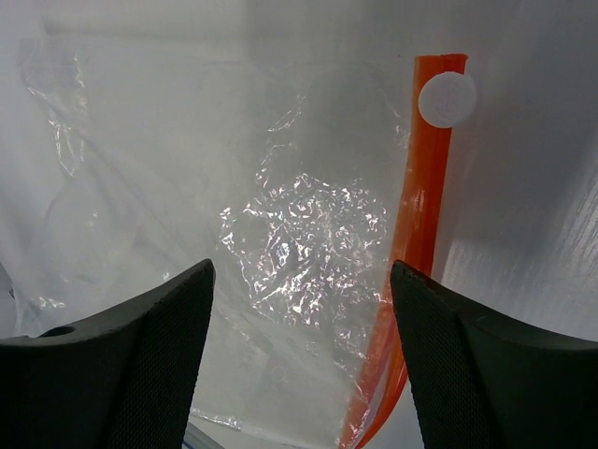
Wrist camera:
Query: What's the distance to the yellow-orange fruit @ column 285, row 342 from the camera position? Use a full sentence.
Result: I don't see a yellow-orange fruit.
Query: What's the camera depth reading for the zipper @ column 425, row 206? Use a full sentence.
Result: The distance between the camera and the zipper @ column 425, row 206 comes out to 13.9 cm.
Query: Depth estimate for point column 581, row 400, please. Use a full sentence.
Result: Point column 581, row 400 appears at a camera distance of 4.9 cm.
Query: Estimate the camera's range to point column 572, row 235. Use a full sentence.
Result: The image puts point column 572, row 235 at a depth of 12.8 cm.
